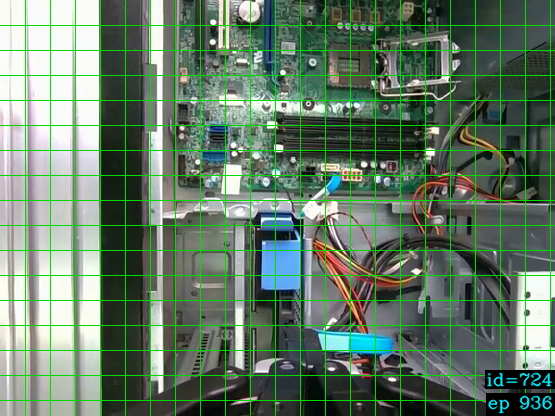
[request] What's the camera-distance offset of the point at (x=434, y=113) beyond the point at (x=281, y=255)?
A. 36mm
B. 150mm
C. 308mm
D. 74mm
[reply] B.
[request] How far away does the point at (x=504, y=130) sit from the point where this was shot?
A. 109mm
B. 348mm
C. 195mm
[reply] B.
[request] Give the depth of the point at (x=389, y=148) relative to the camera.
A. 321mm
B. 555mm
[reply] A.
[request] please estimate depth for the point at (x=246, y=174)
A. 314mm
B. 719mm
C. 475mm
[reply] A.
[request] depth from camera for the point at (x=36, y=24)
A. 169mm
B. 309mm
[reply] B.
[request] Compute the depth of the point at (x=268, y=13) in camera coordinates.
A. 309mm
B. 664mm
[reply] A.
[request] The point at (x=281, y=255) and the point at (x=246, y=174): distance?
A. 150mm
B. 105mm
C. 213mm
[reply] A.
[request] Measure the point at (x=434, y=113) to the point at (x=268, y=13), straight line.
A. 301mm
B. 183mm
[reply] B.
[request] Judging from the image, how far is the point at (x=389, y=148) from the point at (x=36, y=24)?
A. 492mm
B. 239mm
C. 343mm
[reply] C.
